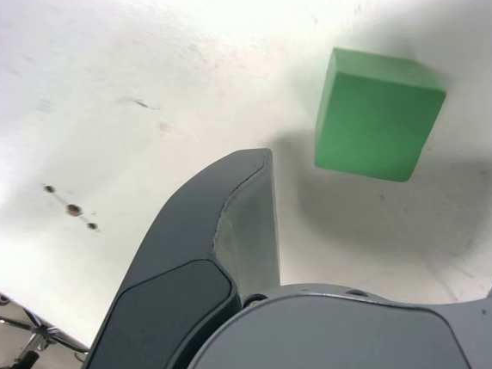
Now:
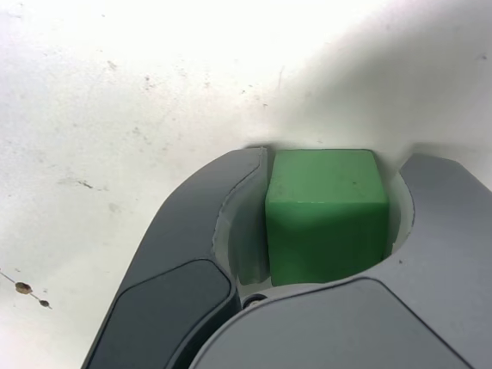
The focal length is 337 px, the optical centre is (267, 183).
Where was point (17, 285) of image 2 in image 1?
[68, 207]
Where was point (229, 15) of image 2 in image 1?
out of view
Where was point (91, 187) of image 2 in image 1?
[146, 106]
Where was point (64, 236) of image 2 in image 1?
[115, 157]
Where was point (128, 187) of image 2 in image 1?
[180, 106]
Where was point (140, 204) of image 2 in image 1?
[190, 123]
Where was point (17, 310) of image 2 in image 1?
[66, 232]
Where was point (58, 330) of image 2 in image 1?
[102, 253]
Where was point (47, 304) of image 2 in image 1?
[95, 227]
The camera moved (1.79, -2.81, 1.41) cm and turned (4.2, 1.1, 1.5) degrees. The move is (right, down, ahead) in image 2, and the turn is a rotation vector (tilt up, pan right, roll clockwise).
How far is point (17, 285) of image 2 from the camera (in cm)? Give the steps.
In image 1: (68, 207)
Lens distortion: small
With the camera's turn undone = (68, 207) rotated by (-4.2, -1.1, -1.5) degrees = (58, 238)
Shift in y = 238 - 285 = -47 px
Pixels from centre = 238 - 183 = 55 px
Depth = (focal length · move down - pixels from centre · move ahead) / shift = (337 · (-2.81) - 55 · 1.41) / (-47) = (-946.97 - 77.55) / (-47) = -1024.52 / (-47) = 21.8 cm
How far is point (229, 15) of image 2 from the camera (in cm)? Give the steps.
In image 1: out of view, so can't triangulate
Depth ≈ 12.0 cm
